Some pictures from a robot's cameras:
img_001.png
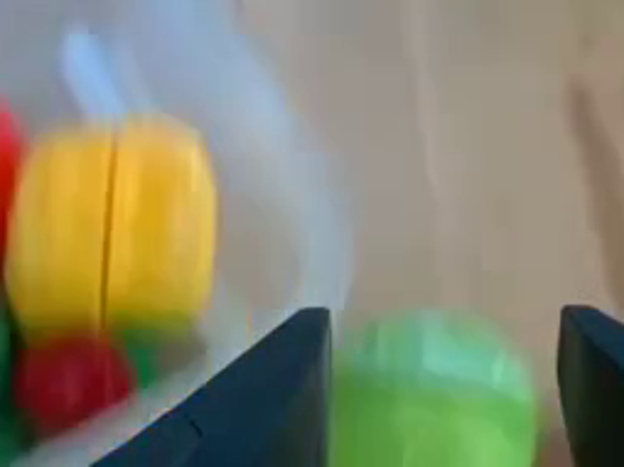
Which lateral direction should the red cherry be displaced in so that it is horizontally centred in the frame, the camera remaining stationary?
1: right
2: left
1
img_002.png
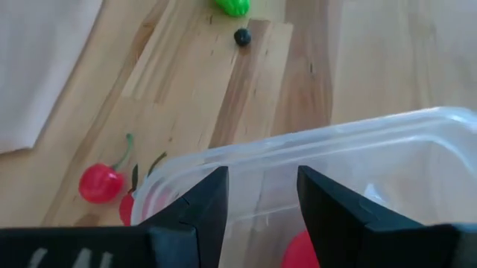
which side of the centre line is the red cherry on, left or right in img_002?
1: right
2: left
2
